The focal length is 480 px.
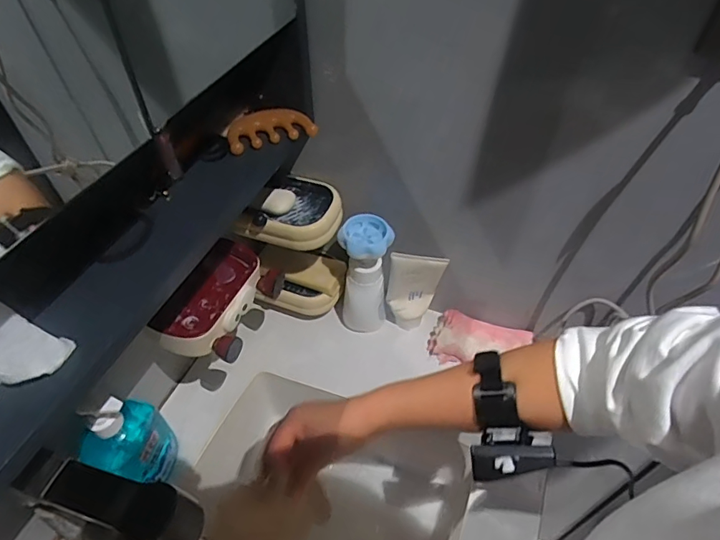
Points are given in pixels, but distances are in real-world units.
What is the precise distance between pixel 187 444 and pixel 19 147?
692 millimetres

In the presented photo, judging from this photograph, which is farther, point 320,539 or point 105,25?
point 320,539

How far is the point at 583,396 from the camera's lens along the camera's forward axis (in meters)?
0.379

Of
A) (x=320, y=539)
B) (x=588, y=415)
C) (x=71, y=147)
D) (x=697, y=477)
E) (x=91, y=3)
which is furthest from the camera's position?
(x=71, y=147)

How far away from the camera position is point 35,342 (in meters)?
0.336

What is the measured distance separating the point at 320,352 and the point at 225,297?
0.198m

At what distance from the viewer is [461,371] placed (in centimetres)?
44.7

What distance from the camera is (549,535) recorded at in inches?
50.37

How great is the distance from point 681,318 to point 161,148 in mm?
469

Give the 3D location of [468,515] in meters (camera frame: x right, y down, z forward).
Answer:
(0.130, 0.293, 0.573)

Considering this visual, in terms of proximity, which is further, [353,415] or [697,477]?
[353,415]

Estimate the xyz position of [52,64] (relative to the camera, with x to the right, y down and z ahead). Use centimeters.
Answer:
(-45.0, -30.1, 70.9)

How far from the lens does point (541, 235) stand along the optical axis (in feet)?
2.065

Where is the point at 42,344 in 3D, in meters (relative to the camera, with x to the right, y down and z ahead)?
(-0.222, 0.052, 0.339)

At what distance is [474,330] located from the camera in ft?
2.360

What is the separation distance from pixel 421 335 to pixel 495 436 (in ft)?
1.066

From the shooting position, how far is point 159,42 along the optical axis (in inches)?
23.63

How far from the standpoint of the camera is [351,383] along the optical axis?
0.692 meters

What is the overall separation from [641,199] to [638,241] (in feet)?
0.224

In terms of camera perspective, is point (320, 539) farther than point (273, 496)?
Yes

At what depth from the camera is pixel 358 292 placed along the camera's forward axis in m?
0.689

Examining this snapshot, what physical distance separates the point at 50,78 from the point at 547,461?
831 millimetres

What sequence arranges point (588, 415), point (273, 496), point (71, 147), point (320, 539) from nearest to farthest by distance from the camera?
point (588, 415) → point (273, 496) → point (320, 539) → point (71, 147)
